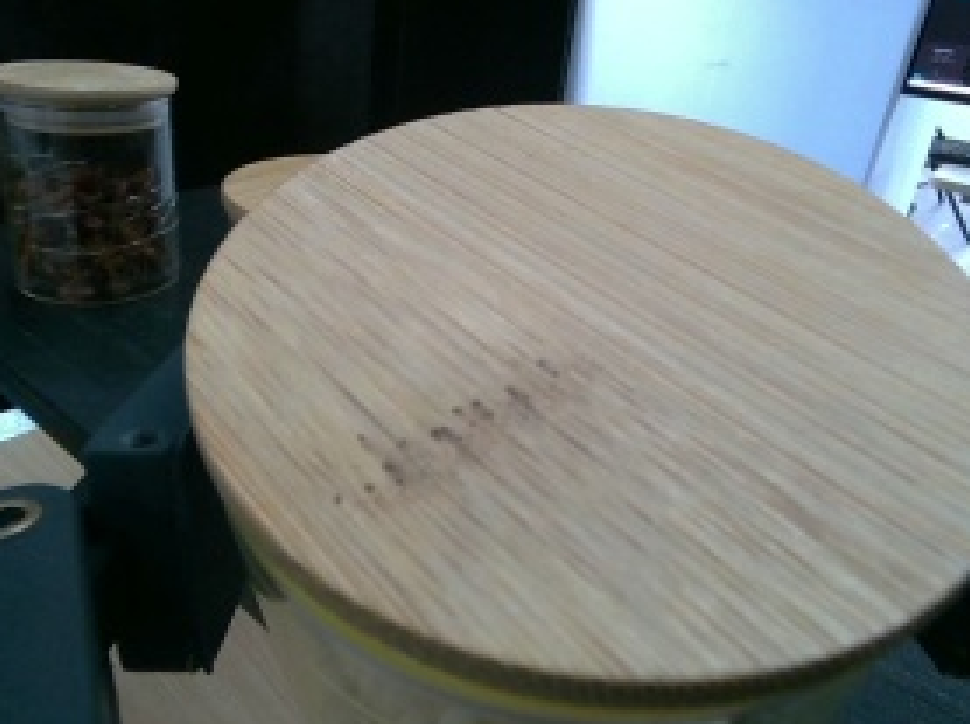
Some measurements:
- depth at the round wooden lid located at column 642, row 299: 0.078 m
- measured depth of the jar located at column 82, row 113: 0.276 m
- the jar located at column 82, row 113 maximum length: 0.097 m
